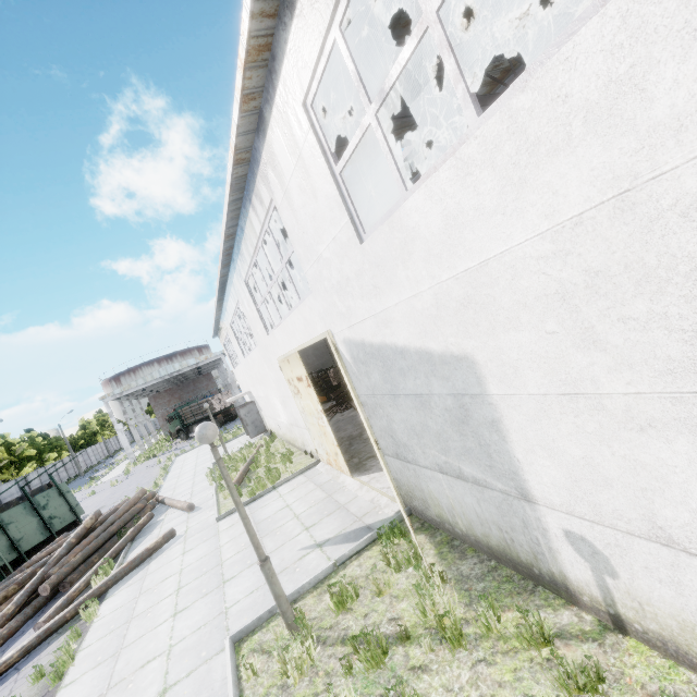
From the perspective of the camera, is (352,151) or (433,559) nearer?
(352,151)

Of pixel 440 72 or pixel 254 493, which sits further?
pixel 254 493

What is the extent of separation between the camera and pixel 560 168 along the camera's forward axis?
239 centimetres

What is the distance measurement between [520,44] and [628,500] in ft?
34.5

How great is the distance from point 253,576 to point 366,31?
10.2 metres

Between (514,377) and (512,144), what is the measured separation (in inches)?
80.0

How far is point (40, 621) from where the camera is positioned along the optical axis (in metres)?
8.63

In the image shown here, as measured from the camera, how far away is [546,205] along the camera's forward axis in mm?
2561

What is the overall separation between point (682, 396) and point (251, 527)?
5.00 m

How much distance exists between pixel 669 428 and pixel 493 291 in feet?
5.33

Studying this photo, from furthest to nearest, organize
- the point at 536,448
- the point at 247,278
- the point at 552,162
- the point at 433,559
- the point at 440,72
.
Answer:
the point at 247,278 > the point at 440,72 > the point at 433,559 > the point at 536,448 > the point at 552,162

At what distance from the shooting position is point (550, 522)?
3.77 metres

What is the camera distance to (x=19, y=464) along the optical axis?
46000 millimetres

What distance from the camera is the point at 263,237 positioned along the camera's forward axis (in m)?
8.74

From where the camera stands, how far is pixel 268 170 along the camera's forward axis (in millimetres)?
6680

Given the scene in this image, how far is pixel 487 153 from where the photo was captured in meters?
2.79

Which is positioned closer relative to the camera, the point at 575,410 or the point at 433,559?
the point at 575,410

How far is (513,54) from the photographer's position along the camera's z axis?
27.3 feet

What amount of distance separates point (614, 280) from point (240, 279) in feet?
39.1

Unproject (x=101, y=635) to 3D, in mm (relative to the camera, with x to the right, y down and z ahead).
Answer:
(-5259, 6118, 7430)

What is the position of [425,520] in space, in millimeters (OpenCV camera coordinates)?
(1455, 3251, 6605)

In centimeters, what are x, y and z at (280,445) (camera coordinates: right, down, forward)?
(-330, 473, 1691)

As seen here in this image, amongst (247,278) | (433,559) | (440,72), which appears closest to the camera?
(433,559)
